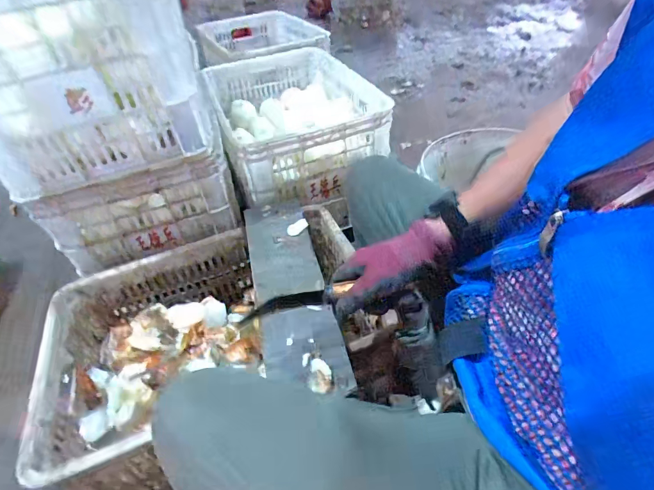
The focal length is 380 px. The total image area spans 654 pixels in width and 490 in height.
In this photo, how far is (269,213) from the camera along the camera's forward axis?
734mm

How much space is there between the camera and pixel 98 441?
22.94 inches

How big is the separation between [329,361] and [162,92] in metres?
0.461

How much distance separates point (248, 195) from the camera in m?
0.772

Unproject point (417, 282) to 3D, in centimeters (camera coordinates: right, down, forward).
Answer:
(9.8, 4.0, 41.0)

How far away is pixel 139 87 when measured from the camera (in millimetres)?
554

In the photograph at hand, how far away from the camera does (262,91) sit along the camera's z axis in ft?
3.520

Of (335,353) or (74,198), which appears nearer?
(335,353)

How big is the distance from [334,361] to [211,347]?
0.814 feet

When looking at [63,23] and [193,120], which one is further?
[193,120]

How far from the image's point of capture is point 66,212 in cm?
64.8

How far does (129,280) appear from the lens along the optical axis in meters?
0.708

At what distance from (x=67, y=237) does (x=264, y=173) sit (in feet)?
1.210

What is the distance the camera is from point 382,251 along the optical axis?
42.2cm

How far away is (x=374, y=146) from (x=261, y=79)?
0.426m

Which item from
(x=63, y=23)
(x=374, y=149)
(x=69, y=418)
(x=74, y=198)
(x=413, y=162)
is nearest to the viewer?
(x=63, y=23)

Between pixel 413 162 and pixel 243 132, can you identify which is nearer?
pixel 243 132

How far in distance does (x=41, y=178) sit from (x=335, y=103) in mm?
698

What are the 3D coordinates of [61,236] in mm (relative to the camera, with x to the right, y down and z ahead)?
(-469, -15, 672)

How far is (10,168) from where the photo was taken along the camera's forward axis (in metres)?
0.570

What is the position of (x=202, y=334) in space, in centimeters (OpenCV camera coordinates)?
(-20.9, 15.0, 63.9)

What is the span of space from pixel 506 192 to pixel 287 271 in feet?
1.144

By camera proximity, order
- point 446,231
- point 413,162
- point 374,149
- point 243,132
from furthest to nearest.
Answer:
point 413,162
point 243,132
point 374,149
point 446,231
